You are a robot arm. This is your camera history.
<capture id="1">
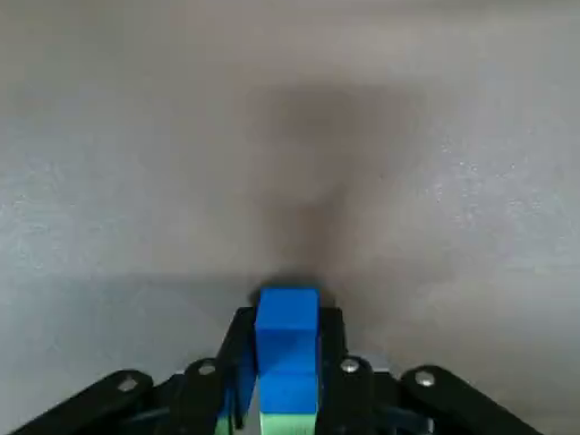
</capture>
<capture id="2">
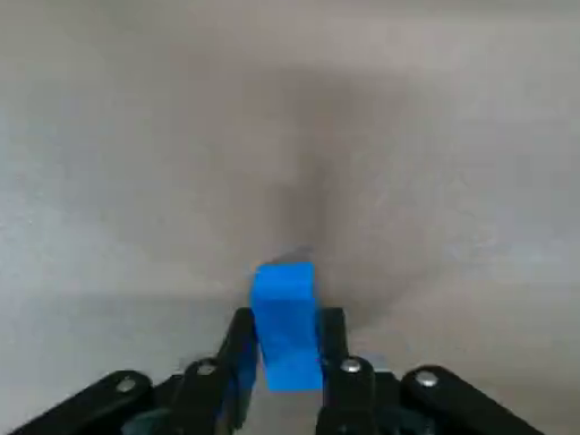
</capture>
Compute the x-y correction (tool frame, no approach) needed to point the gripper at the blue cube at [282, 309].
You'd go 2 mm to the left and 15 mm up.
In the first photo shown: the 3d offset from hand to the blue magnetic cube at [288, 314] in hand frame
It needs 0 mm to the left, 12 mm up and 17 mm back.
